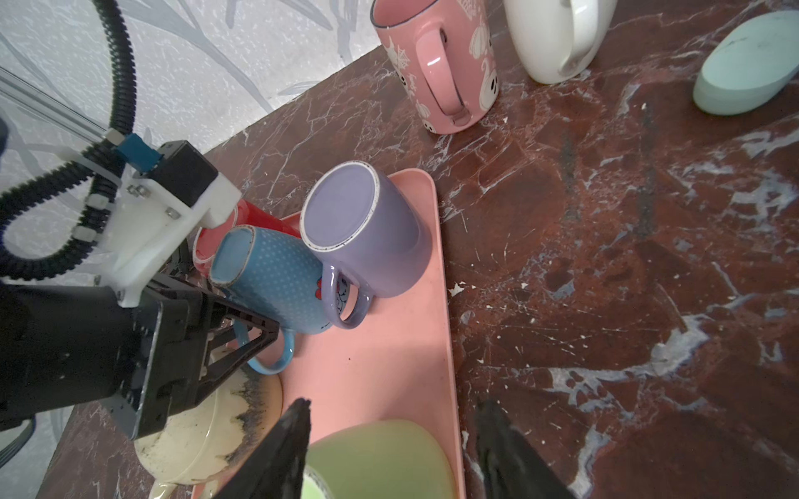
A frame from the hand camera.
The horizontal offset in the image from the tool tip to the upside-down green mug at pixel column 379, row 458 is 3 millimetres to the left.
Measured sideways from the fingers, the position of the blue dotted mug at pixel column 277, row 281 is 86 millimetres to the left.
Ignoring sideways offset, the blue dotted mug at pixel column 277, row 281 is ahead of the fingertips along the approach axis by 130 millimetres.
To grasp the upside-down purple mug at pixel column 363, row 229, the jaws have to slide left.
Seen from the wrist camera, the pink tray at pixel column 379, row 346 is offset from the fingertips by 6 millimetres to the left.
Judging by eye, the pink tray is 246 millimetres from the camera.
